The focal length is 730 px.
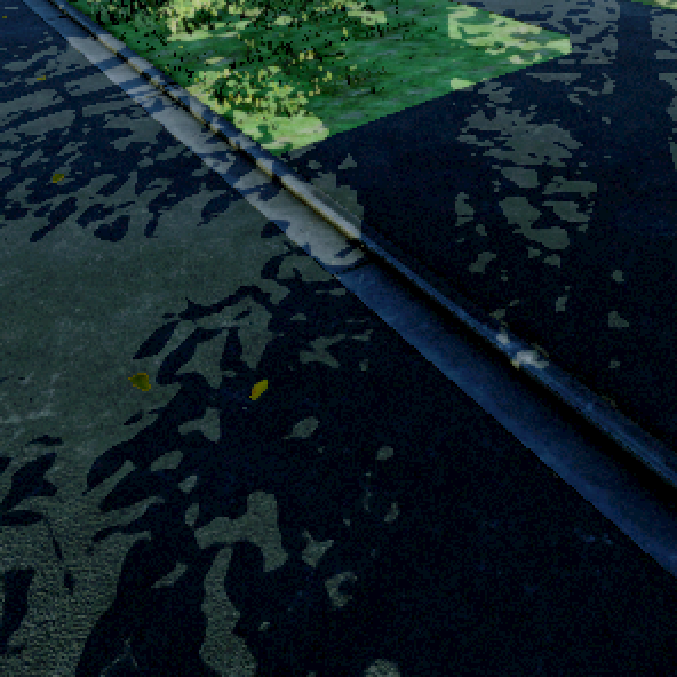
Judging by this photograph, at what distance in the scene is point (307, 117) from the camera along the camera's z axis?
4696 mm

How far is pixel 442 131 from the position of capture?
4261 millimetres

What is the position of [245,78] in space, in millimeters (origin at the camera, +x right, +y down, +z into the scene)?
(-676, -1945, 5378)

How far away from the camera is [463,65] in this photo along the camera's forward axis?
5.09 metres

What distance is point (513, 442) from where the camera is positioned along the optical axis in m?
2.45

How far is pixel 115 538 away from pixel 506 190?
237 cm

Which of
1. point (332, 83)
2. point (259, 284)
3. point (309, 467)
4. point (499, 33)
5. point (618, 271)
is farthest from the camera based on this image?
point (499, 33)

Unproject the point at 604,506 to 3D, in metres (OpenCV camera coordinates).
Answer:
(0.81, 0.50, 2.21)

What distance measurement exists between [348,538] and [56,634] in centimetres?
76

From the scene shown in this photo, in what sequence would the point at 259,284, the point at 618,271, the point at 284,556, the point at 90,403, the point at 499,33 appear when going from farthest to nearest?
1. the point at 499,33
2. the point at 259,284
3. the point at 618,271
4. the point at 90,403
5. the point at 284,556

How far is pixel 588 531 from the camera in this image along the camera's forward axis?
2155mm

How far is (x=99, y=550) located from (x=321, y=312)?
120 cm

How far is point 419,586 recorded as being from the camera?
2.09m

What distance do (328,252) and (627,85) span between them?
8.34 feet

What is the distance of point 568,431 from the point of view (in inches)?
96.4

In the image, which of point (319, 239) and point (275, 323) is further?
point (319, 239)

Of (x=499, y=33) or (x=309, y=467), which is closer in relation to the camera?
(x=309, y=467)

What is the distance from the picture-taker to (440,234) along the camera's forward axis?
3.44 meters

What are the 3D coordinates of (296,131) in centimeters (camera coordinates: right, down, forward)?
(-26, -132, 456)

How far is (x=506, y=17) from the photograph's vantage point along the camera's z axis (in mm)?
5887

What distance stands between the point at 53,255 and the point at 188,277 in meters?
0.71

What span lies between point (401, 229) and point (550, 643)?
2.07 metres

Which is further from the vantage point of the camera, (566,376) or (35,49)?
(35,49)
